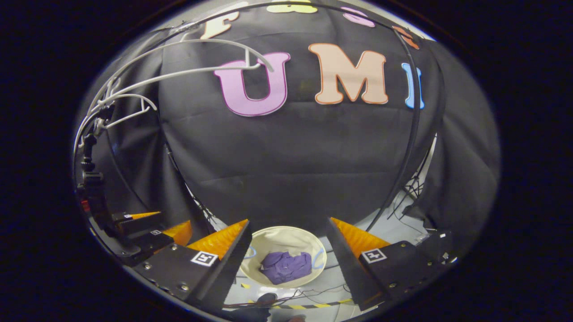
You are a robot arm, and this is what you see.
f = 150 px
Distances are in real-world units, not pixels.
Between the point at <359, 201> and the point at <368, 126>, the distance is 50.6 centimetres.
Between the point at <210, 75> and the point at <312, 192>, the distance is 78.6 centimetres.
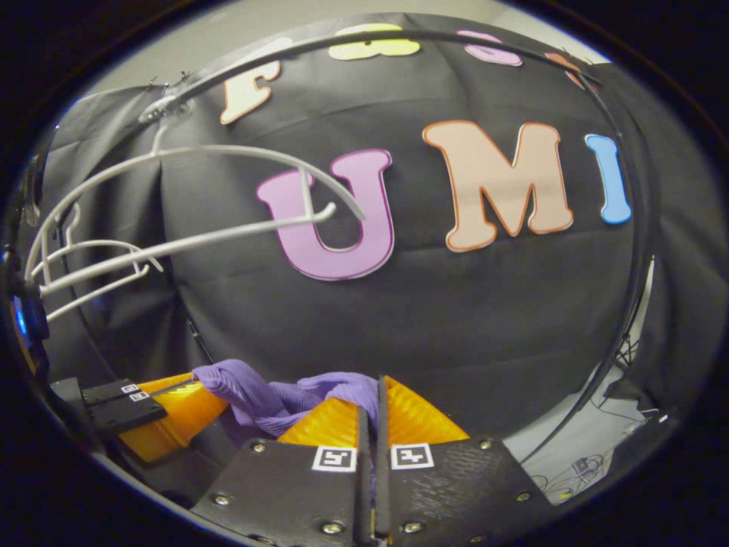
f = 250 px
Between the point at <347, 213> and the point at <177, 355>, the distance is 59.6 centimetres.
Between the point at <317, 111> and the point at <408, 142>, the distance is 22.9 centimetres.
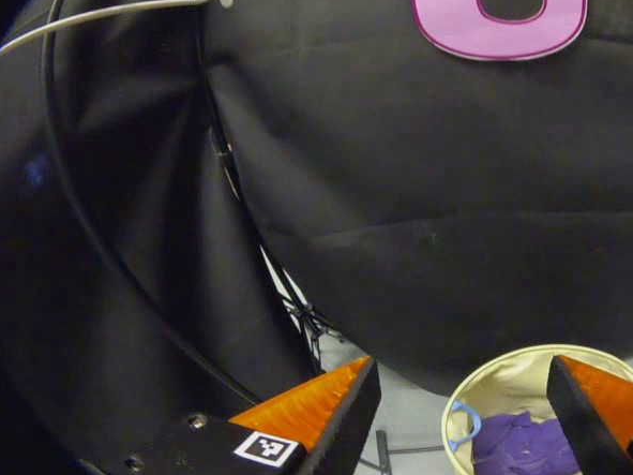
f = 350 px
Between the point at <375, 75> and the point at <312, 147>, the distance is 16.0 centimetres.
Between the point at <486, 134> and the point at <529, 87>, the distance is 10.4 centimetres.
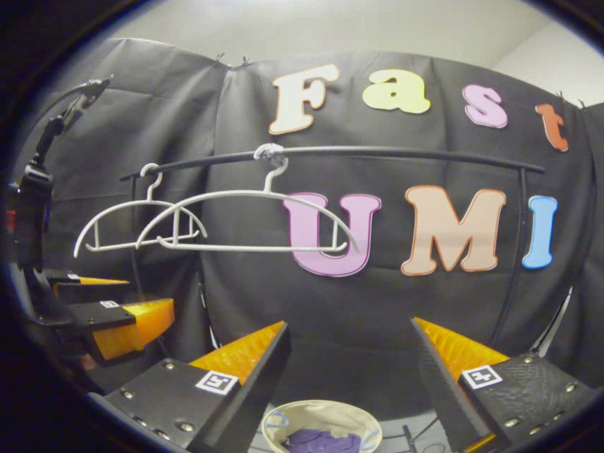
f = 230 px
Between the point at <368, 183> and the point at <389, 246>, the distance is 22.7 centimetres.
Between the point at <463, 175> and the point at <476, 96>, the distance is 41.2 centimetres.
